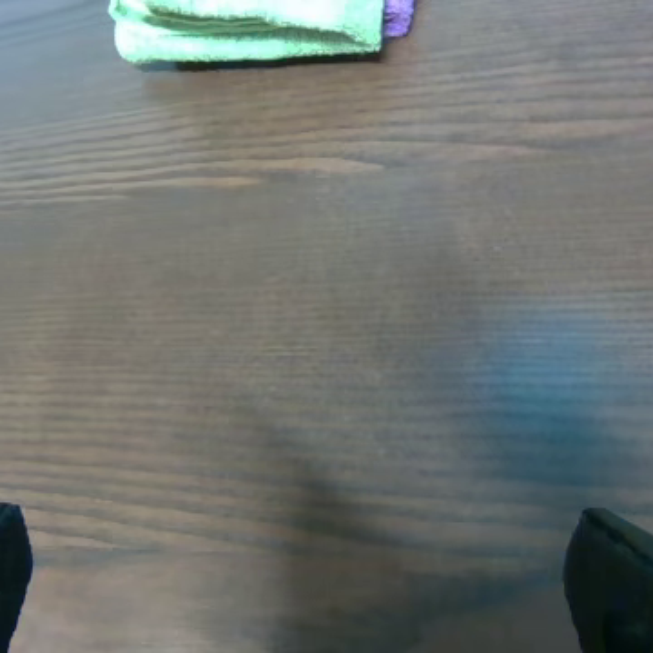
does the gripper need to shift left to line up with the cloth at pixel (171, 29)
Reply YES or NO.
YES
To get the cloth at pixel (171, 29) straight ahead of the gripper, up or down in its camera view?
up
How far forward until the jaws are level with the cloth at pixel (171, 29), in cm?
approx. 32 cm
